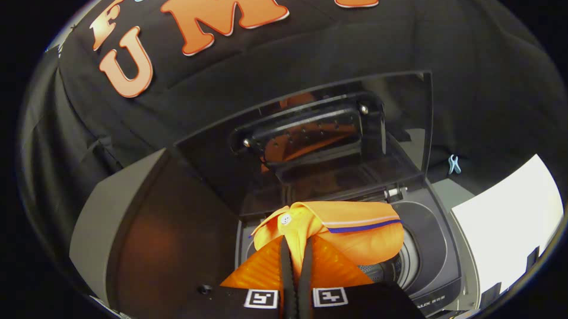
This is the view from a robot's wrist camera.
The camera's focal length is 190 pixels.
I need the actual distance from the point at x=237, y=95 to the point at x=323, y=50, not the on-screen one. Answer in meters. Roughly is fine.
Looks like 0.34 m.

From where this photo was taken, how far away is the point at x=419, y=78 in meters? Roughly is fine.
Its depth is about 0.20 m.

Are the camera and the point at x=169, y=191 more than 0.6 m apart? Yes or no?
no

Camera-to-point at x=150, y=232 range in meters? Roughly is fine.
I'd estimate 0.20 m.

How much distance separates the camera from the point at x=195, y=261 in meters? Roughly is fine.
Approximately 0.24 m.

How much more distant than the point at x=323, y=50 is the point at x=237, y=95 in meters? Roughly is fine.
The point at x=237, y=95 is 0.11 m farther back.

